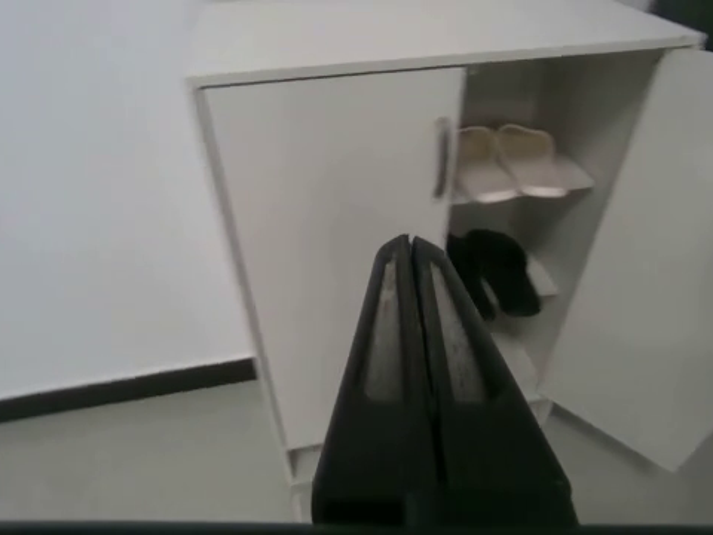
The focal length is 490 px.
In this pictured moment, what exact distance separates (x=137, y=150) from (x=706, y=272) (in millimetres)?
656

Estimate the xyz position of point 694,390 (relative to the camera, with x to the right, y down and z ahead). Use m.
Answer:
(0.399, 0.145, 0.565)

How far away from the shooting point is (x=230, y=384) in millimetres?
913

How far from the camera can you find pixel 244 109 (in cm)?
35.9

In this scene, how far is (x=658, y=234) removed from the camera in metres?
0.503

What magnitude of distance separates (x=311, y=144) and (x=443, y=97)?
0.367 ft

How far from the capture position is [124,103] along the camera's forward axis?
0.575 metres

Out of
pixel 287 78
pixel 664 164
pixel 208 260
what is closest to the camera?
pixel 287 78

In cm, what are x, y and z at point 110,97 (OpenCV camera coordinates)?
(-28.0, -19.4, 56.8)

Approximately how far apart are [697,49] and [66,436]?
1019mm

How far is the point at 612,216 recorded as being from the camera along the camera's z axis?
0.525m

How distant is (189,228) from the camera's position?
0.697m

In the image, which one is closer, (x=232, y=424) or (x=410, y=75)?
(x=410, y=75)

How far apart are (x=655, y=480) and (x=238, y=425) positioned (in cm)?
70.1

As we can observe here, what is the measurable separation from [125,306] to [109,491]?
295mm

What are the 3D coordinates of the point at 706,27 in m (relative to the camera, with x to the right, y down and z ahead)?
(0.397, -0.272, 0.546)

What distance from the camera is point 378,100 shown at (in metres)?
0.380

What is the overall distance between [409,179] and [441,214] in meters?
0.057

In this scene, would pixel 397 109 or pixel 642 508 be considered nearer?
pixel 397 109

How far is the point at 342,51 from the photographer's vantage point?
0.369 metres

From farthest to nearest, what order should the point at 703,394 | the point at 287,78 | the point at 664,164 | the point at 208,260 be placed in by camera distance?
the point at 208,260
the point at 703,394
the point at 664,164
the point at 287,78

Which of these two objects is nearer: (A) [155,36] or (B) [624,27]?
(B) [624,27]

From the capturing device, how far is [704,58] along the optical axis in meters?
0.403
